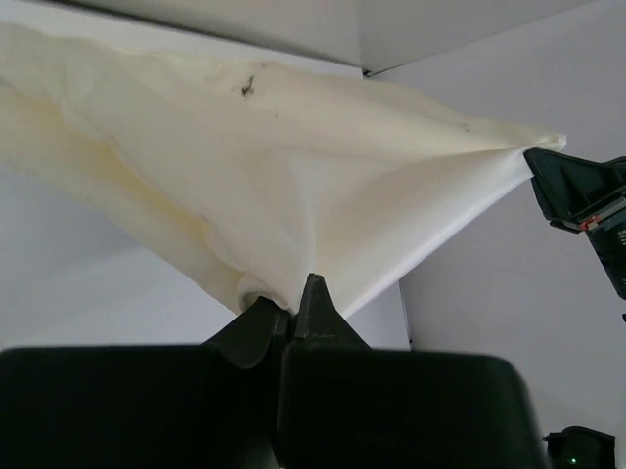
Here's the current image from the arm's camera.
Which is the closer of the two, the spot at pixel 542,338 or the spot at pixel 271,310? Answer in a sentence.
Comparing the spot at pixel 542,338 with the spot at pixel 271,310, the nearer to the camera is the spot at pixel 271,310.
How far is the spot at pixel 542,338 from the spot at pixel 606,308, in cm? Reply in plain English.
Straight-line distance, the spot at pixel 542,338 to the spot at pixel 606,308: 13.6 cm.
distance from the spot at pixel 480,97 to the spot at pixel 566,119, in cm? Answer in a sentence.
The vector from the spot at pixel 480,97 to the spot at pixel 566,119 has a length of 16.2 cm.
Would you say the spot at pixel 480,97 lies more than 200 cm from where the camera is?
No.
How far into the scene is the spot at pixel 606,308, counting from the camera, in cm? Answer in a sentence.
Along the camera's viewing axis, the spot at pixel 606,308 is 72.0 cm out.
